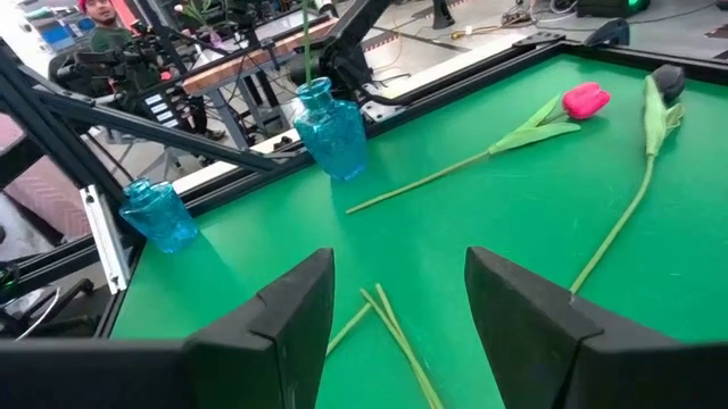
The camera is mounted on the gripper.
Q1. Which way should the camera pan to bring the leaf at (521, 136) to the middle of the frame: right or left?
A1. Right

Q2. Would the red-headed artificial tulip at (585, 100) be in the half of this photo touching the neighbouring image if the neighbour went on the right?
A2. Yes

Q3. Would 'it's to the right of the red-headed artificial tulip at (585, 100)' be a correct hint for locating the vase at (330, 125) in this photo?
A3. No

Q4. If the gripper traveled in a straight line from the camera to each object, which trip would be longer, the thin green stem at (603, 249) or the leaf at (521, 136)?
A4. The leaf

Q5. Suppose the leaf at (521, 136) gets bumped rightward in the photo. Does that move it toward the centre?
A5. No

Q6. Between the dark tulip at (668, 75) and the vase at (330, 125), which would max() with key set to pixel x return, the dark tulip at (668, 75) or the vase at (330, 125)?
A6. The dark tulip

